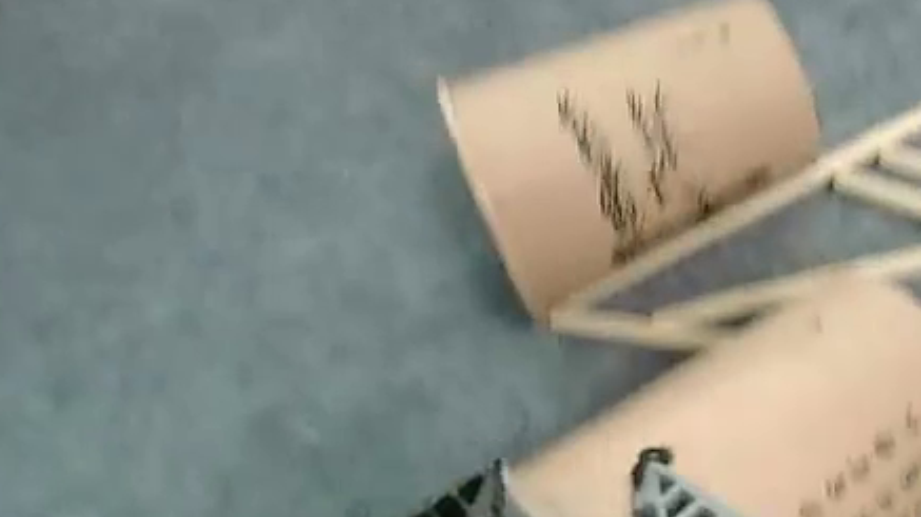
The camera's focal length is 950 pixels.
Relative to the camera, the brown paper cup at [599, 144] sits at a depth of 23.4 centimeters.
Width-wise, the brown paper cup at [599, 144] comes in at 5.4 centimeters.
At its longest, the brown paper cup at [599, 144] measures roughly 8.7 centimeters.
